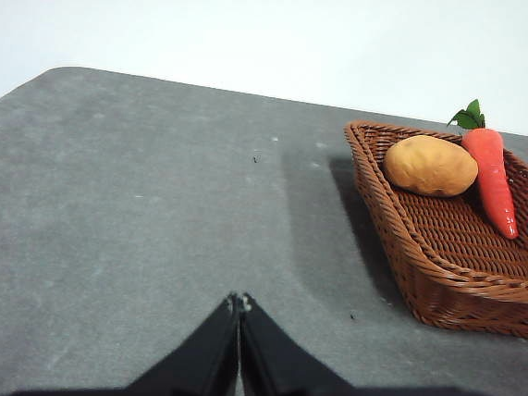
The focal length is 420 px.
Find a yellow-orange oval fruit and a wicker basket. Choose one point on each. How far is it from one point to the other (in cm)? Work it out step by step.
Yellow-orange oval fruit: pixel (428, 166), depth ≈ 43.0 cm
Wicker basket: pixel (460, 275), depth ≈ 25.8 cm
Offset across the image ≈ 10.7 cm
Depth offset = 43.0 - 25.8 = 17.2 cm
Straight-line distance = √(offset across the image² + depth offset²) = √(10.7² + 17.2²) = 20.3 cm
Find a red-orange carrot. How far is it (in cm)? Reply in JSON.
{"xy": [484, 142], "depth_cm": 45.3}
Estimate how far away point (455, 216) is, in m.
0.431
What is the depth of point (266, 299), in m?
0.306
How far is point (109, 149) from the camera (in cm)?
47.1
